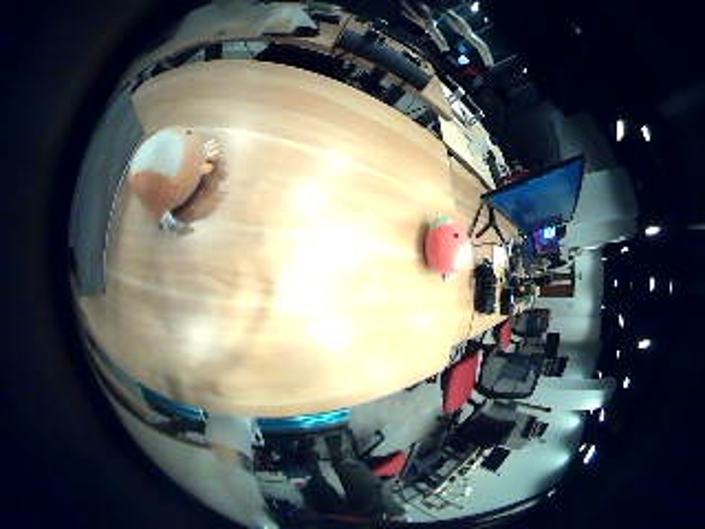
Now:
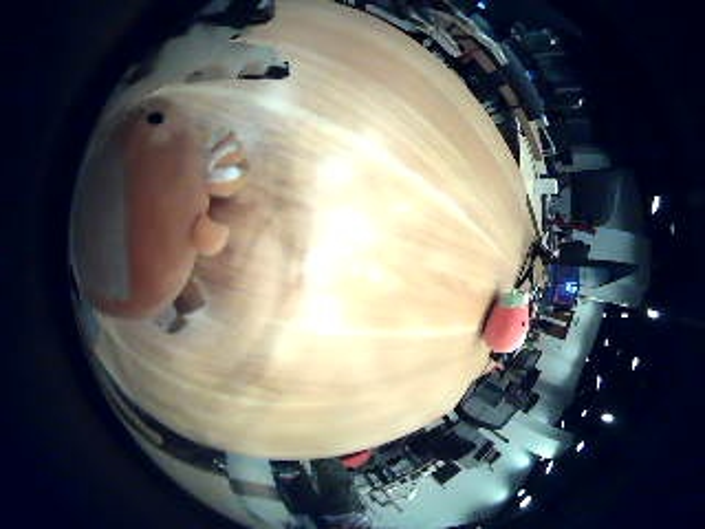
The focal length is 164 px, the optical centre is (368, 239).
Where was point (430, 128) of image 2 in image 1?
[319, 121]
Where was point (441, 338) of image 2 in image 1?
[366, 252]
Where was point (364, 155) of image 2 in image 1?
[276, 141]
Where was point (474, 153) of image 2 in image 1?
[362, 127]
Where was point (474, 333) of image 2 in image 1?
[415, 260]
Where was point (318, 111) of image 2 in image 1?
[252, 128]
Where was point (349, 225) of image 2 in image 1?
[270, 172]
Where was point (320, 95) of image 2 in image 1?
[253, 121]
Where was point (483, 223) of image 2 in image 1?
[381, 168]
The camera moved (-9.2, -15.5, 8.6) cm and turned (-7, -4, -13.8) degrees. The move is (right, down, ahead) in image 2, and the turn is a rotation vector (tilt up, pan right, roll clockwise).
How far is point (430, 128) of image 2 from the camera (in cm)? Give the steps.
Same point in image 1: (319, 121)
Lens distortion: too large to triangulate
Depth by eye: about 16.6 cm
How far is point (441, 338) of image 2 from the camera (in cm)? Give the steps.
Same point in image 1: (366, 252)
Lens distortion: too large to triangulate
Depth by eye: about 20.5 cm
